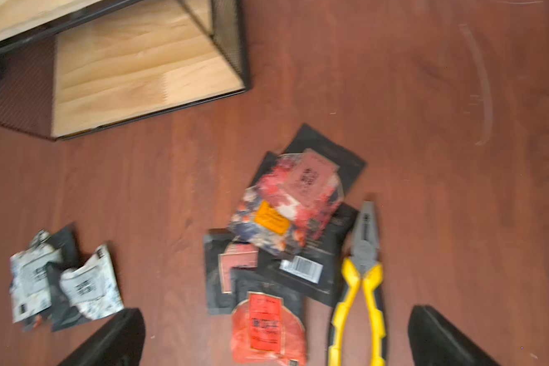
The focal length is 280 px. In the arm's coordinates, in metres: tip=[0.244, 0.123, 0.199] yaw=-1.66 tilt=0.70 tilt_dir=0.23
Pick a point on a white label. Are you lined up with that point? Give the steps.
White label: at (303, 267)
Going straight down, the gripper lands at: (327, 263)
Gap right in the image ≈ -0.022 m
Gap up in the image ≈ -0.004 m
Image right, in the arm's axes = (cos(yaw), sin(yaw)) = (cos(-1.66), sin(-1.66)) = (-0.089, -0.996)
Image up, in the arm's axes = (-sin(yaw), cos(yaw)) = (0.996, -0.089)
Move = gap right * image right + gap up * image up = -0.022 * (-0.089, -0.996) + (-0.004) * (0.996, -0.089) = (-0.002, 0.022) m
Target = tip + move = (0.244, 0.123) + (-0.002, 0.022) = (0.242, 0.145) m
Distance to move = sqrt((-0.002)^2 + 0.022^2) = 0.022 m
Lined up (within 0.02 m)? 0.022 >= 0.02, so no
